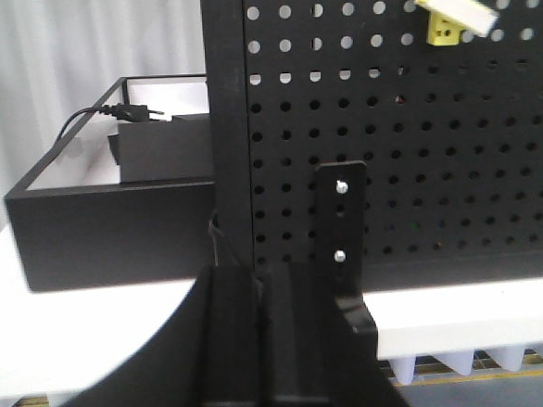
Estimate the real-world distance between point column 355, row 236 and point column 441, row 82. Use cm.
The distance is about 10.0 centimetres.
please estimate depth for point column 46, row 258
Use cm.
30.0 centimetres or so.
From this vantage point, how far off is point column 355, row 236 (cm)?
28.0 centimetres, roughly.
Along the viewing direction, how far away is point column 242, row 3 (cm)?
Estimated at 21.7 centimetres.
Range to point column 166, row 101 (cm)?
Point column 166, row 101 sits about 65.5 centimetres away.
